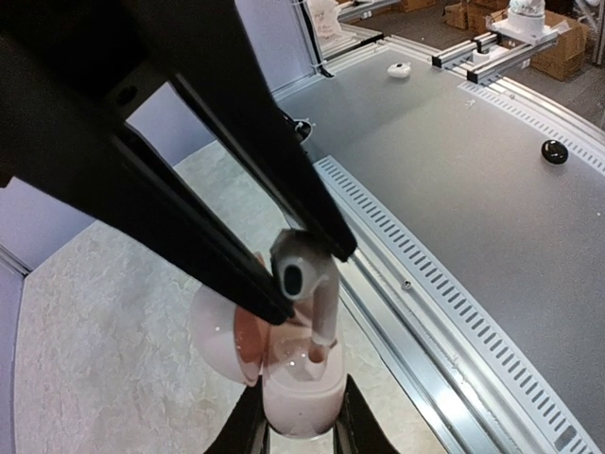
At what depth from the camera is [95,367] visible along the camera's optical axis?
0.43 meters

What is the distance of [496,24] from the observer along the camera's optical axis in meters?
0.66

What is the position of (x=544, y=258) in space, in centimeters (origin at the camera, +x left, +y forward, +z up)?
(-31.1, 32.8, -4.5)

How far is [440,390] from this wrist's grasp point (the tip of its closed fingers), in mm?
272

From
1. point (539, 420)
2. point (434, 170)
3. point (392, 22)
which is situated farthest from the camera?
point (392, 22)

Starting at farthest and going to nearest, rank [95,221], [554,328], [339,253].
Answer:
[95,221], [554,328], [339,253]

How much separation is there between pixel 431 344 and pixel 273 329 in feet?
1.00

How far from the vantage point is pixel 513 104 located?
1.677ft

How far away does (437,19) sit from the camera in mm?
2749

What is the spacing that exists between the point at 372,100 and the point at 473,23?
9.220 feet

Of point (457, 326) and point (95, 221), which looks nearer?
point (457, 326)

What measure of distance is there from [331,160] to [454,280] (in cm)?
29.8

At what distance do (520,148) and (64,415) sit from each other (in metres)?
0.89

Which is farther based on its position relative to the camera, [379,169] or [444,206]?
[379,169]

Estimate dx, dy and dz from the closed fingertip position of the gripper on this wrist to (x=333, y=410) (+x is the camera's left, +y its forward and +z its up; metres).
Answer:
(-0.008, -0.024, 0.007)

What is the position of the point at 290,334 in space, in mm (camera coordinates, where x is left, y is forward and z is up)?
(2, 78, -28)

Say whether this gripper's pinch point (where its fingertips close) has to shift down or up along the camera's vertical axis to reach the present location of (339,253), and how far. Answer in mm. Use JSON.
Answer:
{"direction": "up", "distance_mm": 46}

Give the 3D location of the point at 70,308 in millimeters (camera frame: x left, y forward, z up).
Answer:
(471, 531, -176)

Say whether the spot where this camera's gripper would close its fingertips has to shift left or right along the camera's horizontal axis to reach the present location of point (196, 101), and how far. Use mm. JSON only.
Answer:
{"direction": "left", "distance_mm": 17}

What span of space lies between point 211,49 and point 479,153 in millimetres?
528

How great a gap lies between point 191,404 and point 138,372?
0.11m

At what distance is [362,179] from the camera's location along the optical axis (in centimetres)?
50.5

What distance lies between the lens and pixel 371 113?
61.0 centimetres

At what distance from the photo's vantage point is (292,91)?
0.76m

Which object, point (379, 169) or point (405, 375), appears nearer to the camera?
point (405, 375)

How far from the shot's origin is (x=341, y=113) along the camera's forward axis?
63.8cm

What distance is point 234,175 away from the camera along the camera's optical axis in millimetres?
613
